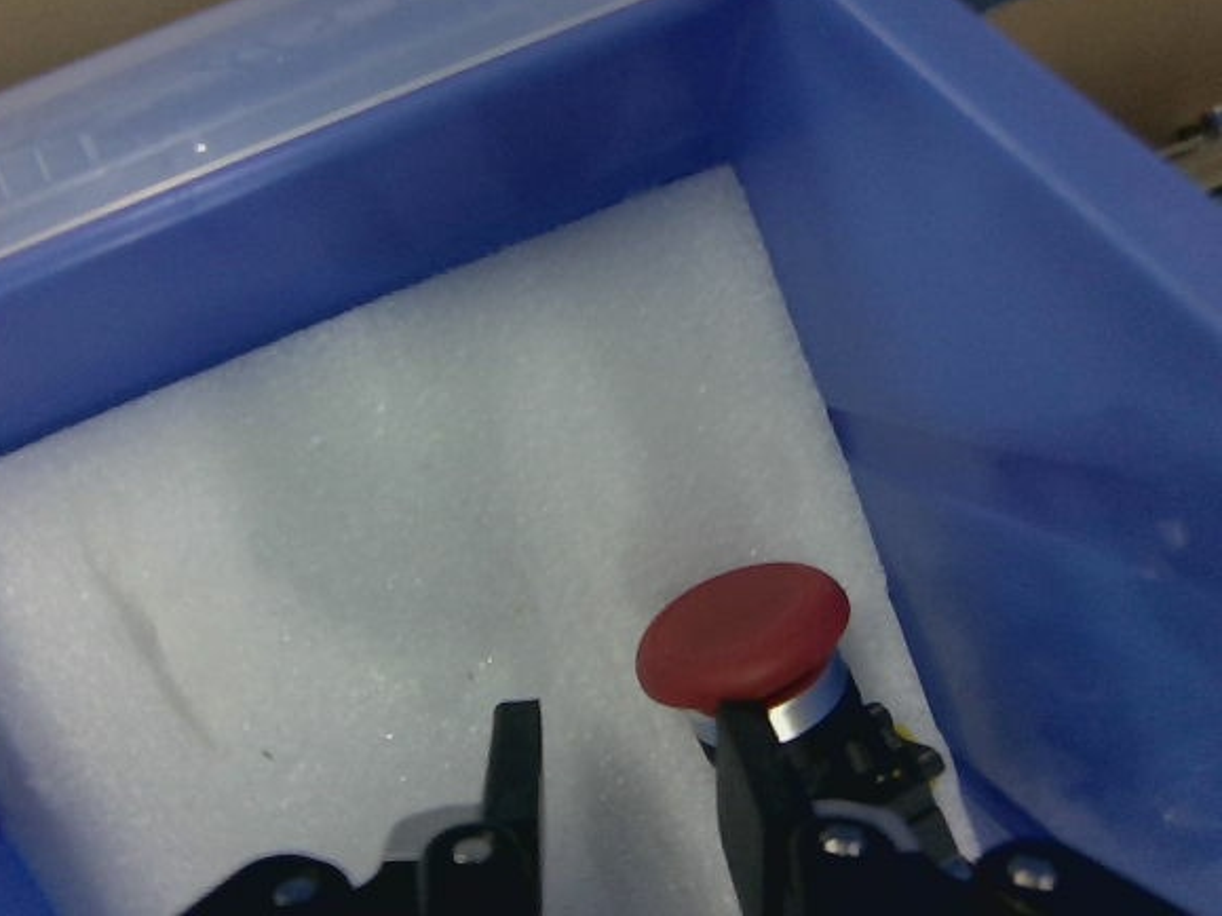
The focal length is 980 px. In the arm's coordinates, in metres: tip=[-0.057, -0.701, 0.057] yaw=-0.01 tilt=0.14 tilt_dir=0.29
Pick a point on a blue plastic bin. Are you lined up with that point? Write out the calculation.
Blue plastic bin: pixel (999, 273)
Spot straight below the gripper: (595, 696)
Gap right in the image: about 0.037 m
Gap up in the image: about 0.076 m
Image right, in the arm's axes = (cos(yaw), sin(yaw)) = (cos(-0.01), sin(-0.01)) = (1.000, -0.010)
Image up, in the arm's axes = (-sin(yaw), cos(yaw)) = (0.010, 1.000)
Move = gap right * image right + gap up * image up = 0.037 * (1.000, -0.010) + 0.076 * (0.010, 1.000) = (0.038, 0.076) m
New position = tip + move = (-0.057, -0.701) + (0.038, 0.076) = (-0.019, -0.625) m
Distance to move = sqrt(0.038^2 + 0.076^2) = 0.085 m
Lined up (within 0.02 m)? 0.085 >= 0.02, so no
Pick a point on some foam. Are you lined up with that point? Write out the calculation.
Foam: pixel (220, 625)
Spot straight below the gripper: (595, 696)
Gap right in the image: about -0.070 m
Gap up in the image: about 0.017 m
Image right, in the arm's axes = (cos(yaw), sin(yaw)) = (cos(-0.01), sin(-0.01)) = (1.000, -0.010)
Image up, in the arm's axes = (-sin(yaw), cos(yaw)) = (0.010, 1.000)
Move = gap right * image right + gap up * image up = -0.070 * (1.000, -0.010) + 0.017 * (0.010, 1.000) = (-0.070, 0.018) m
New position = tip + move = (-0.057, -0.701) + (-0.070, 0.018) = (-0.127, -0.683) m
Distance to move = sqrt((-0.070)^2 + 0.018^2) = 0.072 m
Lined up (within 0.02 m)? 0.072 >= 0.02, so no
